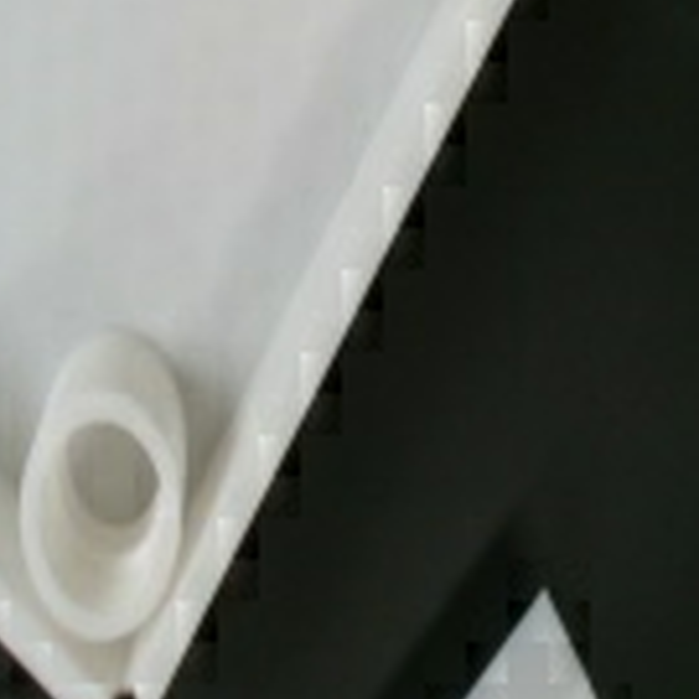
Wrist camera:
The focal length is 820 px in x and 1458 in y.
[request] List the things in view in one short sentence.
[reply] A white panel with a raised edge, a short white hollow tube on it, a dark surface, and a pale pointed tip.
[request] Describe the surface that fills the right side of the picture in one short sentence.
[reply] It is a plain, very dark, nearly black surface.
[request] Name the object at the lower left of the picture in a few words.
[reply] a short white hollow tube
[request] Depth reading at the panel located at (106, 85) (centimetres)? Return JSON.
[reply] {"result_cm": 19.5}
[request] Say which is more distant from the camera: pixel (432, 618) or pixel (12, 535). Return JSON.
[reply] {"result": "pixel (432, 618)"}
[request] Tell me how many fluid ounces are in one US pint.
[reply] 16 fluid ounces
